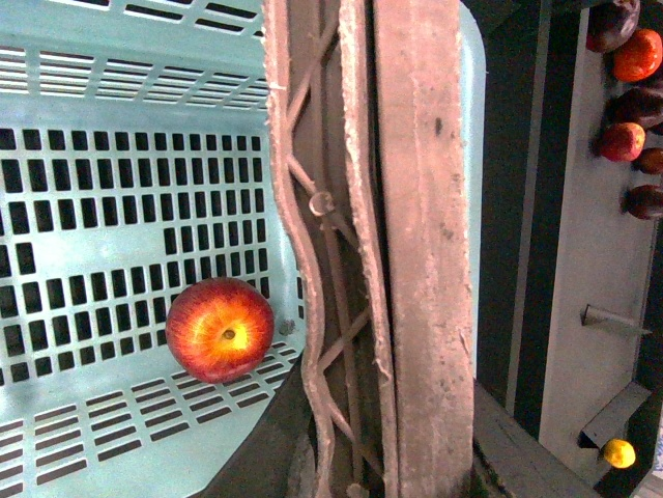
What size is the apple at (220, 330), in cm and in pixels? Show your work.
Physical span ≈ 8.2 cm
Edges: (182, 292), (256, 366)
Apparent span = √((256 - 182)² + (366 - 292)²) = 105 px
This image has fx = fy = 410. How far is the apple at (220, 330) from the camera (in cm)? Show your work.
Distance = focal length · physical span / apparent span = 410 · 8.2 / 105 = 32.0 cm
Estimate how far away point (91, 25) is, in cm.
17.8
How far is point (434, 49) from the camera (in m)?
0.064
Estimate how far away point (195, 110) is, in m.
0.318
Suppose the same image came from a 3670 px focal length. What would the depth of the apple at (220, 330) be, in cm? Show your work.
Distance = focal length · physical span / apparent span = 3670 · 8.2 / 105 = 286.6 cm
